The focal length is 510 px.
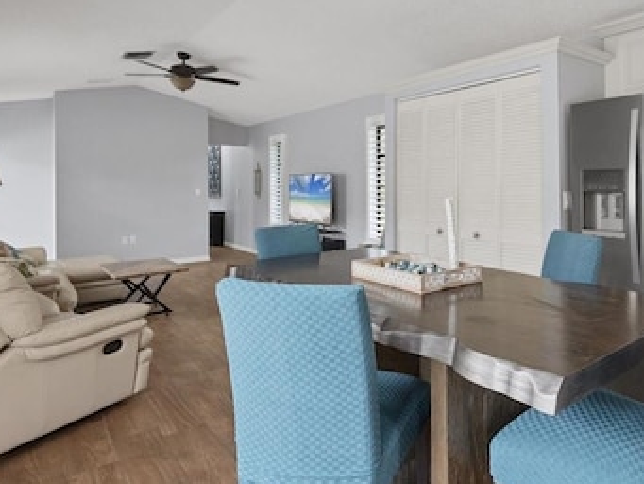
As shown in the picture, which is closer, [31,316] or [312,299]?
[312,299]

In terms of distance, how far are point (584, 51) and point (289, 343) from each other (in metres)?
2.87

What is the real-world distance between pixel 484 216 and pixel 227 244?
306 inches

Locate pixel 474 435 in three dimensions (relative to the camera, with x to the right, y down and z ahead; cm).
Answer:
(43, 53, 143)

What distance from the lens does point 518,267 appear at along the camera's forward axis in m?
3.41

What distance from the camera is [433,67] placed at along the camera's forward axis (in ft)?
14.8

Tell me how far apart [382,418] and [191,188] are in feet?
25.0

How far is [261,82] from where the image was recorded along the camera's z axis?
21.5 feet

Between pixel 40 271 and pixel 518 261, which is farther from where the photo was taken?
pixel 40 271

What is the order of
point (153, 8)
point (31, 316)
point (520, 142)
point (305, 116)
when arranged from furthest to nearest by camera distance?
point (305, 116), point (153, 8), point (520, 142), point (31, 316)

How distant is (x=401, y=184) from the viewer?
439cm

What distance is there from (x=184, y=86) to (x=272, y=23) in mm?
1727

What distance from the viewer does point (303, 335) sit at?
121cm

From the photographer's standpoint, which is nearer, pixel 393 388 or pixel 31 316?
pixel 393 388

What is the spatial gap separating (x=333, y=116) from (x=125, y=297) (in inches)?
131

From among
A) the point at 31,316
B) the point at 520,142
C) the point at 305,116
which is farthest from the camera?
the point at 305,116

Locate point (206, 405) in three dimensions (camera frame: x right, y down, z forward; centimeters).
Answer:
(-61, 89, 312)

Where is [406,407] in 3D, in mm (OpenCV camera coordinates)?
(256, 466, 1496)

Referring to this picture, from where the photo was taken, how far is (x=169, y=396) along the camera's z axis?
130 inches

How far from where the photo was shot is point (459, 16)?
3472 millimetres

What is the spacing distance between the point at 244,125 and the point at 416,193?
20.0ft

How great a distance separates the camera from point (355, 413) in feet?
4.07

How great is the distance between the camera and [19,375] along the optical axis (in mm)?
2595
